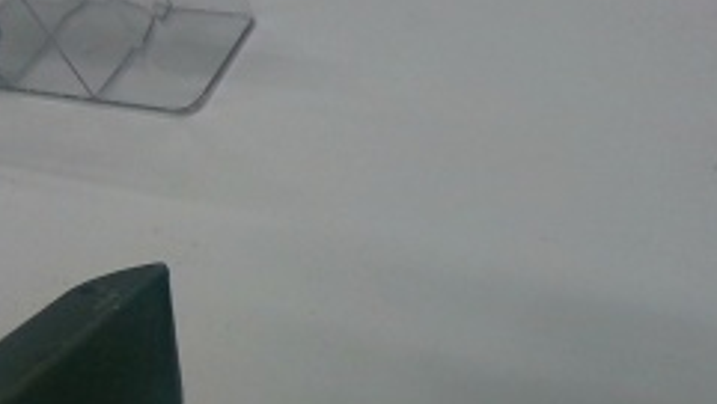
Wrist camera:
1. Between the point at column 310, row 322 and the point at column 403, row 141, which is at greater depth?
The point at column 403, row 141.
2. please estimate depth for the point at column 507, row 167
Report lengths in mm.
204 mm.
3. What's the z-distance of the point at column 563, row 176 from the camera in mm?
199 mm.
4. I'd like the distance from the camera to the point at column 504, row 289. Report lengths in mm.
178 mm.
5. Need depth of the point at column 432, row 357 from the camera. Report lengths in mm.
170 mm.
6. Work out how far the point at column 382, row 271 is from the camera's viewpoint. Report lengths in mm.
190 mm.
